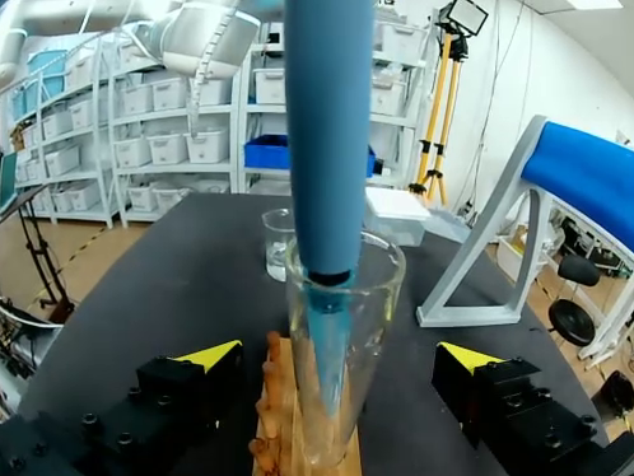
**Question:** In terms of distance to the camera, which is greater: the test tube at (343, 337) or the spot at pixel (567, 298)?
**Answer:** The spot at pixel (567, 298) is the farther one.

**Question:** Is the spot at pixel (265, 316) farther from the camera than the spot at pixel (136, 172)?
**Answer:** no

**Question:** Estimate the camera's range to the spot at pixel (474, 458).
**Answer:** I'd estimate 5.7 inches.

